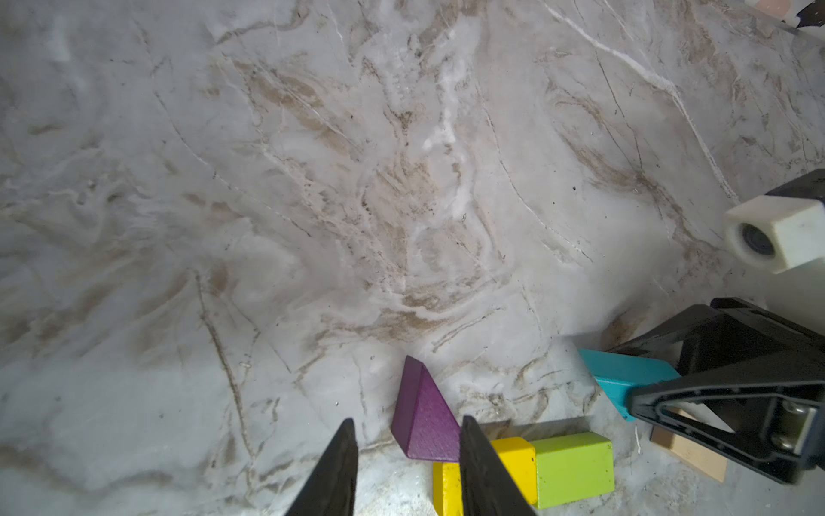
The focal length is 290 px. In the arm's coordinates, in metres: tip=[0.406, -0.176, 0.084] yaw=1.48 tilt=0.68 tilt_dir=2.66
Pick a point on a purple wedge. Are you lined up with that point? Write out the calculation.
Purple wedge: at (424, 411)
Going straight down, the gripper lands at: (370, 383)
Gap right in the picture ≈ 0.021 m
Gap up in the picture ≈ -0.008 m
Picture right, in the arm's axes = (cos(yaw), sin(yaw)) = (cos(1.48), sin(1.48)) = (0.091, 0.996)
Picture up, in the arm's axes = (-sin(yaw), cos(yaw)) = (-0.996, 0.091)
Move = gap right * picture right + gap up * picture up = 0.021 * (0.091, 0.996) + (-0.008) * (-0.996, 0.091) = (0.010, 0.020) m
New position = tip + move = (0.406, -0.176) + (0.010, 0.020) = (0.416, -0.156) m
Length of the move = sqrt(0.010^2 + 0.020^2) = 0.022 m
Lined up (within 0.02 m)? 0.022 >= 0.02, so no
